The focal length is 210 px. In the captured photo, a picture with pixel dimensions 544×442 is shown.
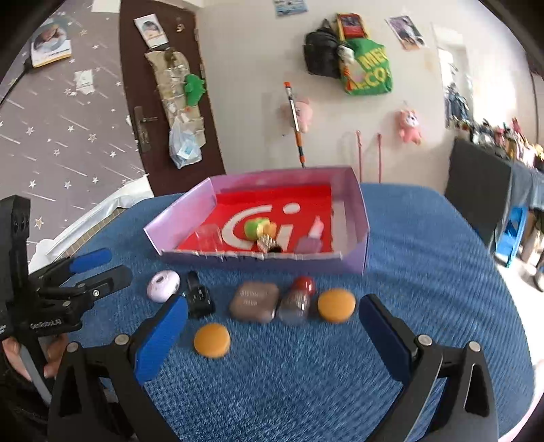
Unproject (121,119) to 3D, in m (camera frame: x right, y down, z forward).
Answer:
(-0.655, -0.508, 0.628)

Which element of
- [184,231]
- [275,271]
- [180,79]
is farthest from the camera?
[180,79]

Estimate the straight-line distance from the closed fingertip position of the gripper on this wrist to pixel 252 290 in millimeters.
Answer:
100

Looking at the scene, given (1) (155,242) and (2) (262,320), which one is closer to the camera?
(2) (262,320)

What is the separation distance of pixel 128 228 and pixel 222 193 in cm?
30.4

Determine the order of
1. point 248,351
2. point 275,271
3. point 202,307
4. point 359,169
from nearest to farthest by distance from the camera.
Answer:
point 248,351, point 202,307, point 275,271, point 359,169

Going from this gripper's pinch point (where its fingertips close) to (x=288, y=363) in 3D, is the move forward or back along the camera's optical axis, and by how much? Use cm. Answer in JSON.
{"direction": "forward", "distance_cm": 3.3}

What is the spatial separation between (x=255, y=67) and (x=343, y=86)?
0.616m

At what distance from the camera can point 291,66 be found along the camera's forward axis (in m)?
1.039

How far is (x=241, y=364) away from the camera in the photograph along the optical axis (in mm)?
167

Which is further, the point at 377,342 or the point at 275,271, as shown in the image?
the point at 275,271

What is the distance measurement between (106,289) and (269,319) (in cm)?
15.5

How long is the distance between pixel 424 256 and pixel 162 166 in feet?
3.892

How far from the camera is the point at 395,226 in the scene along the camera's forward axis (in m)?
0.300

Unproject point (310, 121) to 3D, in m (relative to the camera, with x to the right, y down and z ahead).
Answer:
(0.250, -0.746, 1.209)

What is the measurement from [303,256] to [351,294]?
0.067m

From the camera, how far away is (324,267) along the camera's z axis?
0.763 feet

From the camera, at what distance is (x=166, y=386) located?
14.8cm

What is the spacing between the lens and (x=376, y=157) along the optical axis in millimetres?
1247

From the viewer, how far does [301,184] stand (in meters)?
0.409

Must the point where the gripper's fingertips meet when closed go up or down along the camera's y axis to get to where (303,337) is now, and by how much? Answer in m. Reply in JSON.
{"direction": "down", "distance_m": 0.061}

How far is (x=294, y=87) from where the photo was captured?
1.130 meters

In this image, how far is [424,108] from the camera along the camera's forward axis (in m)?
0.927

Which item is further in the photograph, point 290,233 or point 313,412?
point 290,233

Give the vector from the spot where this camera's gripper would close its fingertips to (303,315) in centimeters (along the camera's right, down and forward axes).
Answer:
(2.8, 3.8, 5.5)

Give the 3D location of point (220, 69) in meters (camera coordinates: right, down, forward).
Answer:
(-0.377, -1.224, 1.144)

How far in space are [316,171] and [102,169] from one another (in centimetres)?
80.1
